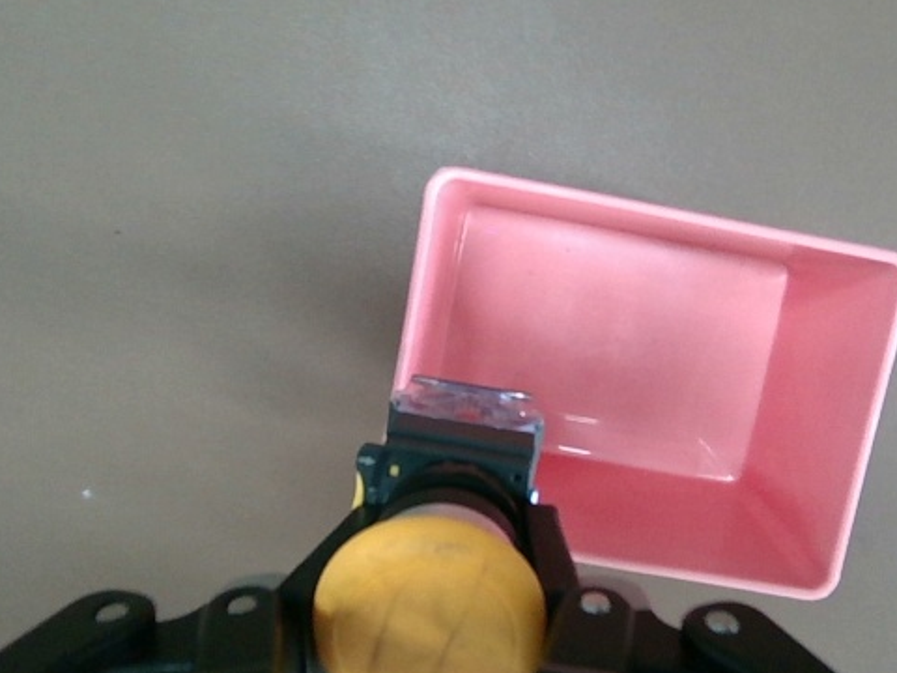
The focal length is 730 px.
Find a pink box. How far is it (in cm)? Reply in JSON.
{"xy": [705, 357], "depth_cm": 28.3}
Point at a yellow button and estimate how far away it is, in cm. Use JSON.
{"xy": [430, 604], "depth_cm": 11.5}
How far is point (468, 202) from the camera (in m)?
0.265
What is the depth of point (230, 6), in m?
0.268
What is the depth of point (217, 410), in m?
0.285
